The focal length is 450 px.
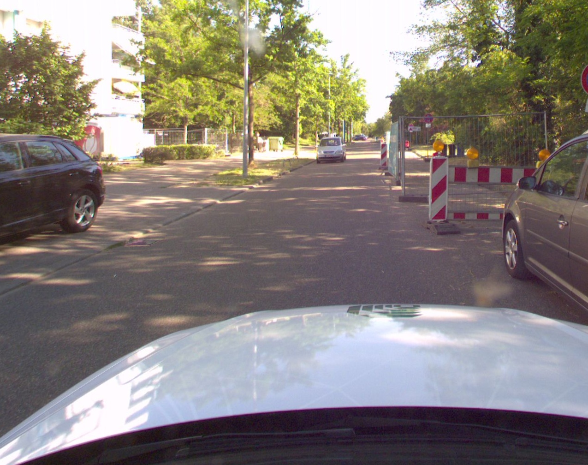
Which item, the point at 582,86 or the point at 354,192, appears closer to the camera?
the point at 582,86

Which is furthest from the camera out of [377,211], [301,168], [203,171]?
[301,168]

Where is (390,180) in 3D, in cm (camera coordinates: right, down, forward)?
(333, -172, 1514)

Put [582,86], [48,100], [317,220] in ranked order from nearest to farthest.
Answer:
[582,86] < [317,220] < [48,100]

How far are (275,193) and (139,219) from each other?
4397 mm

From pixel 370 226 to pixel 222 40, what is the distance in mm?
15980

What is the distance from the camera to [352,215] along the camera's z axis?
28.8 ft

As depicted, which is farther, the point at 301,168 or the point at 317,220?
the point at 301,168

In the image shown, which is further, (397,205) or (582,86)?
(397,205)

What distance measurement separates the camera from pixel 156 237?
310 inches

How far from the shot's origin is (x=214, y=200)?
11.9 meters

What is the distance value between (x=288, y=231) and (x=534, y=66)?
463 inches

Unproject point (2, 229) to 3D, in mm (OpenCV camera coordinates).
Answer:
(-3718, -134, 6775)

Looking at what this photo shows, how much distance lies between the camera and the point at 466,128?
23213mm

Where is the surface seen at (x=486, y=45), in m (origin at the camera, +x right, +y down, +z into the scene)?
(8.64, -8.16, 18.01)

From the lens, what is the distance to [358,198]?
1088 cm

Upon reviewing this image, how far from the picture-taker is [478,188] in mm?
12345

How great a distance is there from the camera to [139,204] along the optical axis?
11201 millimetres

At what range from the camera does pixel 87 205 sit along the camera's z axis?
27.5ft

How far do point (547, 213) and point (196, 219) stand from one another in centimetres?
706

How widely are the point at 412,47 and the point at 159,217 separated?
22.7 m

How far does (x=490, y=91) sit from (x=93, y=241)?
1293 cm

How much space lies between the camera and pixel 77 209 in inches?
319
